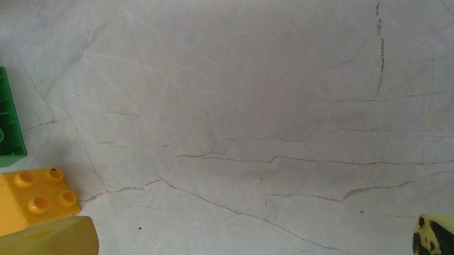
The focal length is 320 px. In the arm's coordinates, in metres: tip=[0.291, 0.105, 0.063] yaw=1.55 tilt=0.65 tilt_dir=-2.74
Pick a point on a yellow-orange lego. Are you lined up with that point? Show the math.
Yellow-orange lego: at (33, 196)
Spot straight below the gripper: (289, 204)
Offset right in the image ≈ -0.127 m
Offset up in the image ≈ 0.002 m
Image right, in the arm's axes = (cos(yaw), sin(yaw)) = (cos(1.55), sin(1.55)) = (0.021, 1.000)
Image up, in the arm's axes = (-sin(yaw), cos(yaw)) = (-1.000, 0.021)
Move = offset right × image right + offset up × image up = -0.127 × (0.021, 1.000) + 0.002 × (-1.000, 0.021) = (-0.005, -0.127) m
New position = tip + move = (0.291, 0.105) + (-0.005, -0.127) = (0.286, -0.022) m
Distance to move = √((-0.005)² + (-0.127)²) = 0.127 m
Lined up (within 0.02 m)? 0.127 ≥ 0.02, so no
